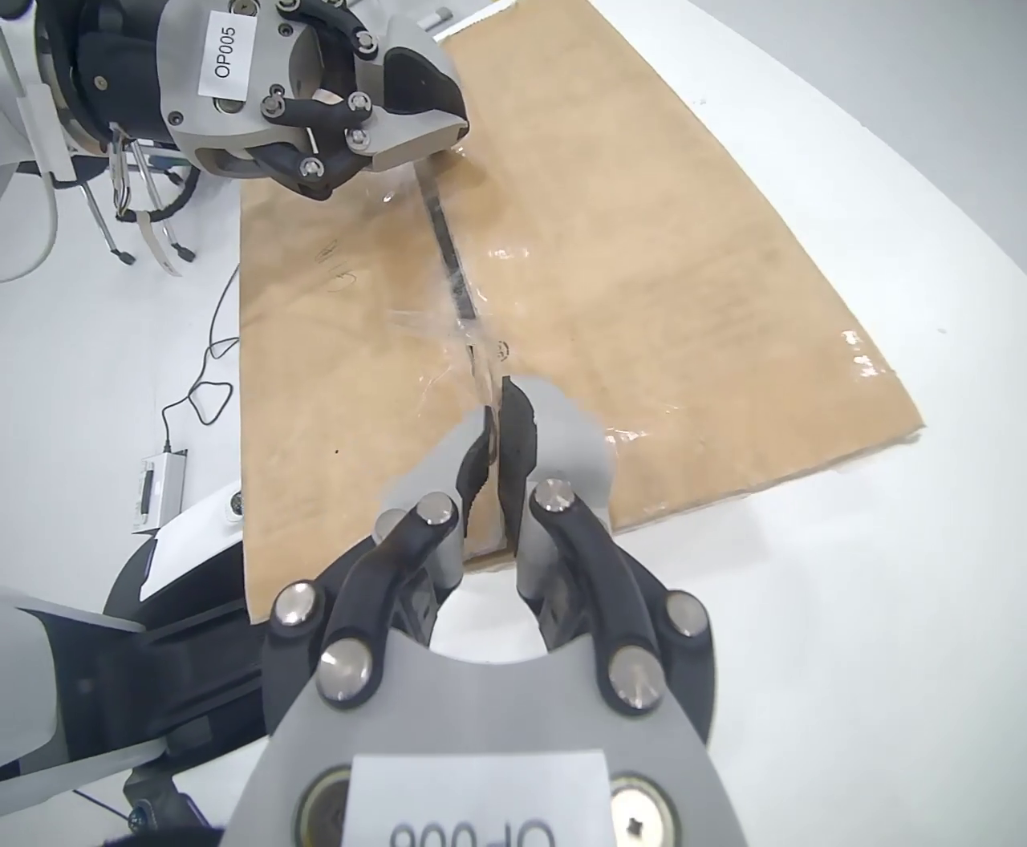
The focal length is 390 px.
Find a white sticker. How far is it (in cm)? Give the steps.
Pixel: (229, 34)
Edges: (203, 52), (251, 59)
Size in pixels = √((251 - 203)² + (59 - 52)²) = 49 px
True size ≈ 1.9 cm
Depth = focal length · true size / size in pixels = 390 · 1.9 / 49 = 15.1 cm
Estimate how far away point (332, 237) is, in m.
0.202
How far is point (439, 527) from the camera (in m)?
0.083
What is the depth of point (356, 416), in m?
0.162
